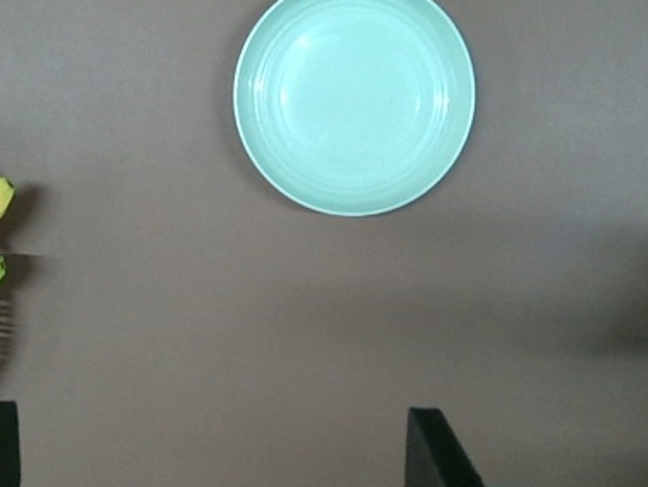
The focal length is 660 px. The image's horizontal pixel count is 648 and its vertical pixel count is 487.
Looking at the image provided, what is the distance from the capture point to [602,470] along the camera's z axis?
63.6 cm

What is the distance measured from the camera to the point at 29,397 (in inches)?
22.85

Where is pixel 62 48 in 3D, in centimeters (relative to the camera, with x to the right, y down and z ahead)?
(-22.4, -16.7, 53.5)

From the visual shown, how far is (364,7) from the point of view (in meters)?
0.546

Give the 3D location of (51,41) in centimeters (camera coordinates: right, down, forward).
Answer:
(-23.3, -17.3, 53.3)

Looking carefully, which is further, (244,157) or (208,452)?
(208,452)

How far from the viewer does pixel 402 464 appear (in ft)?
2.032

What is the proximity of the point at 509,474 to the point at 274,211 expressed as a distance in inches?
12.55

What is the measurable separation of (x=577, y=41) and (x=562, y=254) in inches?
7.23

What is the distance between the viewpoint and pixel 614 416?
629mm

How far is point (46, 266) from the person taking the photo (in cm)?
56.3

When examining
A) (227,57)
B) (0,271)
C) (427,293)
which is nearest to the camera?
(0,271)

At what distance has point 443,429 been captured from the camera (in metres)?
0.143

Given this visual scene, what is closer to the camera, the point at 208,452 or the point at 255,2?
the point at 255,2

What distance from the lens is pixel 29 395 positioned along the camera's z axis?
22.84 inches

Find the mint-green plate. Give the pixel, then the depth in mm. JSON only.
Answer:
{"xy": [354, 94], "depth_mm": 560}

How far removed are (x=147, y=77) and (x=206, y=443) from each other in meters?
0.330

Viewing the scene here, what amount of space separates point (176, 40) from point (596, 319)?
0.442 metres
